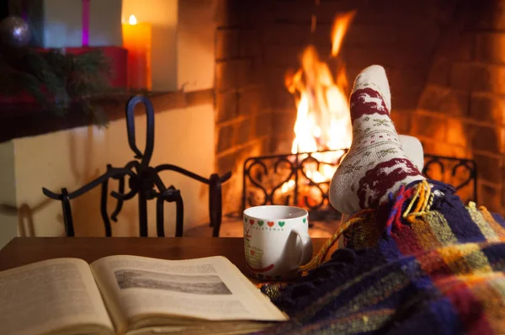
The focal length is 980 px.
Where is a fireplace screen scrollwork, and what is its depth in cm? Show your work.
Location: (319, 172)
Edges: (243, 182), (475, 173)
Span in the image = √((475 - 243)² + (182 - 173)²) = 232 px
Physical span ≈ 63.1 cm
Distance from the camera = focal length × physical span / span in the image = 980 × 63.1 / 232 = 266.5 cm
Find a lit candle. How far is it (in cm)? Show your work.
Location: (138, 53)
Edges: (134, 15), (140, 88)
Span in the image = √((140 - 134)² + (88 - 15)²) = 73 px
Physical span ≈ 17.6 cm
Distance from the camera = focal length × physical span / span in the image = 980 × 17.6 / 73 = 236.3 cm
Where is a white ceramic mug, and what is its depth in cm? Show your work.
Location: (276, 241)
Edges: (276, 205), (276, 279)
Span in the image = 279 - 205 = 74 px
Physical span ≈ 9.2 cm
Distance from the camera = focal length × physical span / span in the image = 980 × 9.2 / 74 = 121.8 cm
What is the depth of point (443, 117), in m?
2.669
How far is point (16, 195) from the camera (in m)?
1.791
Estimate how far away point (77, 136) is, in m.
1.979
